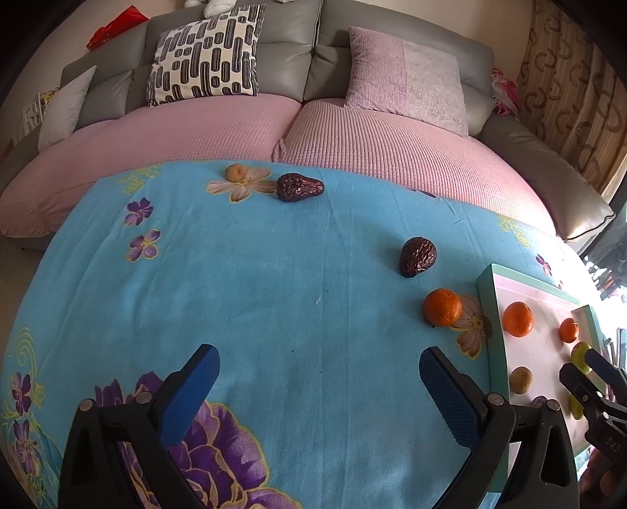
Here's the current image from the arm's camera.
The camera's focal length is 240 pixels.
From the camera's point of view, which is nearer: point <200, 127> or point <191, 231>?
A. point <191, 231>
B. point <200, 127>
A
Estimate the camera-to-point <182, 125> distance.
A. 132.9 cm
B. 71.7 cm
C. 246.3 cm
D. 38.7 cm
D
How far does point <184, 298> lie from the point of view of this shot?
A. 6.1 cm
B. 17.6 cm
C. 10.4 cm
B
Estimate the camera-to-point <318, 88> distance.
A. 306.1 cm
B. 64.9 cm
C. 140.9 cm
B
